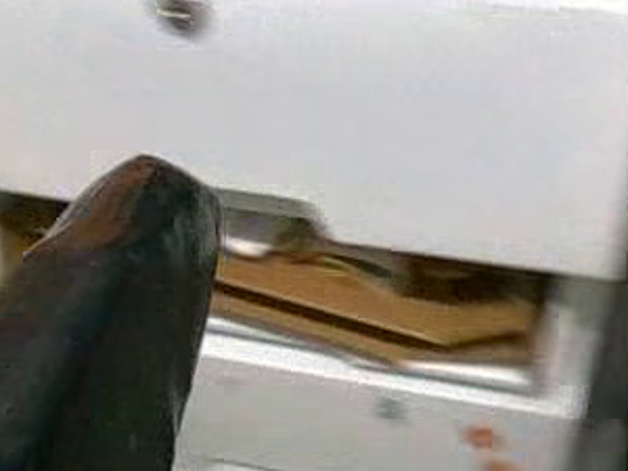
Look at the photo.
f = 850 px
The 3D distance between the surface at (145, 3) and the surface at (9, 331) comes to 35.4 centimetres.
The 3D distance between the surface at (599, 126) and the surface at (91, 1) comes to 24.2 centimetres.
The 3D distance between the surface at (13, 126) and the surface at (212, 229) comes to 40.7 centimetres.
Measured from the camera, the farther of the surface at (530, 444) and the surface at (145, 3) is the surface at (530, 444).
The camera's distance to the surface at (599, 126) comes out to 36.3 centimetres.
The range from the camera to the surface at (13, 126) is 47.8 centimetres.
